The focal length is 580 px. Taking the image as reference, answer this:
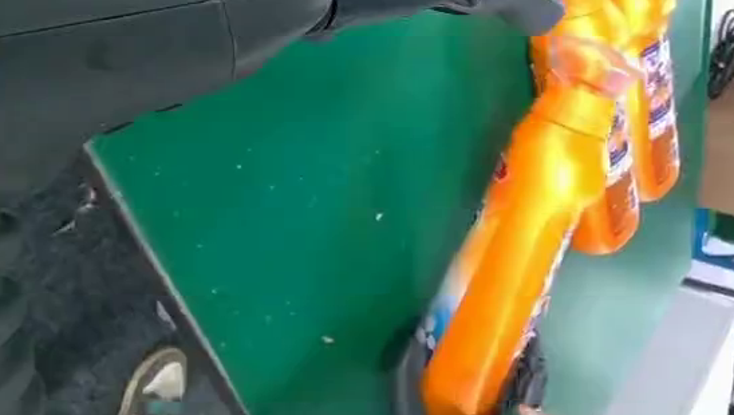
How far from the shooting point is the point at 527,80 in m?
0.434

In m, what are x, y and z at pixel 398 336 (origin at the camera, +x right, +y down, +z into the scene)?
(0.024, 0.094, 0.427)

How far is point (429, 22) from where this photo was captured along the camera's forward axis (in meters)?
0.351

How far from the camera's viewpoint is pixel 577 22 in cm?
37.6

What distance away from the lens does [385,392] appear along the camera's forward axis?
0.433m

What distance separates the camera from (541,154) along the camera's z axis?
1.173ft

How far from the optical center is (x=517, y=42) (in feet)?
1.353

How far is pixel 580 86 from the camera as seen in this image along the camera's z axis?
358 mm

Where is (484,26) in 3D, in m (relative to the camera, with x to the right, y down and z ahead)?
(0.081, -0.125, 0.385)

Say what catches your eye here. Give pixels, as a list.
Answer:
- held bottle (519,245)

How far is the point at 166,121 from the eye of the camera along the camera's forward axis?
26.6 cm
